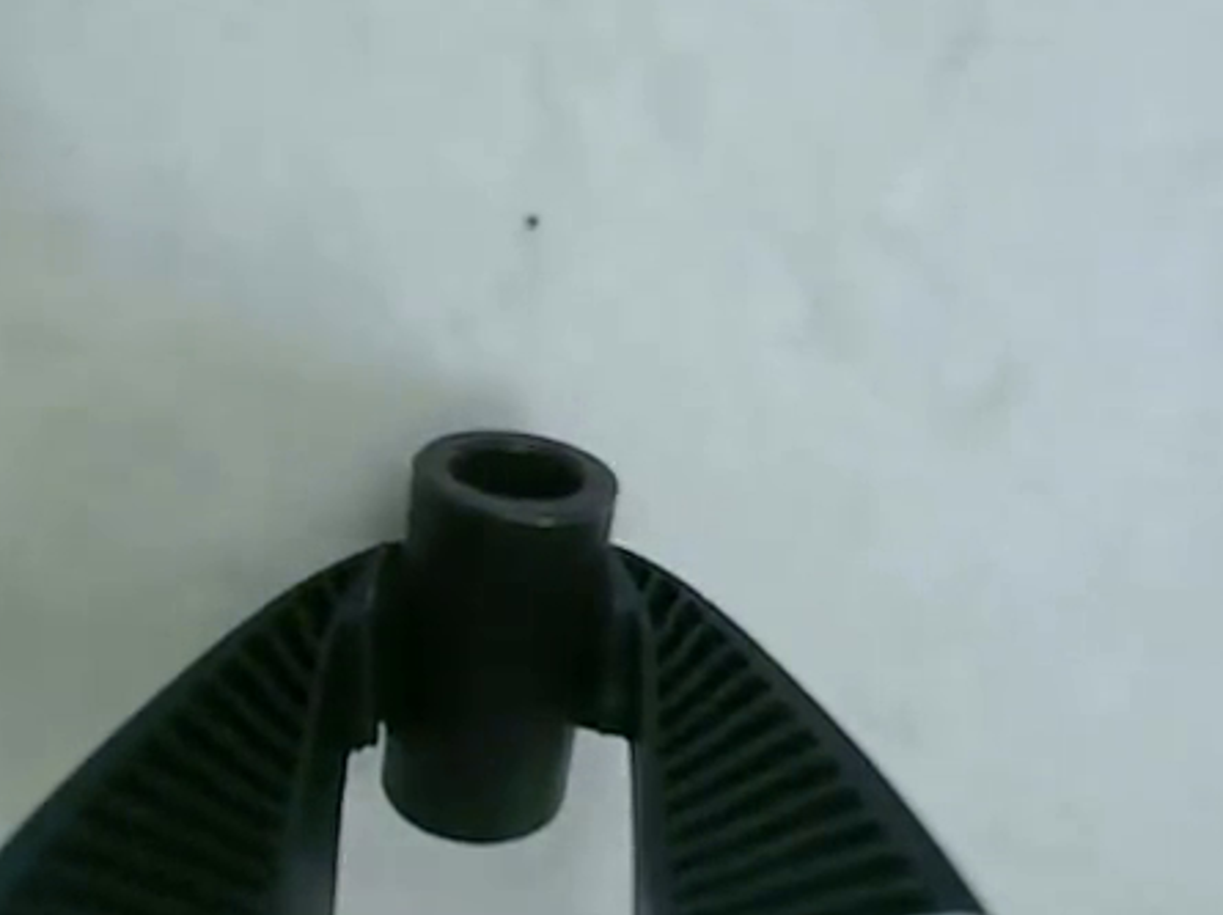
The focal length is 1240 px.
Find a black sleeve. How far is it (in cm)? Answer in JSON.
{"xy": [515, 528], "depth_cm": 10.9}
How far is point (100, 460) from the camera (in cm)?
12.3
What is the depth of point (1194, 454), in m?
0.125
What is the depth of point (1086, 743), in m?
0.134
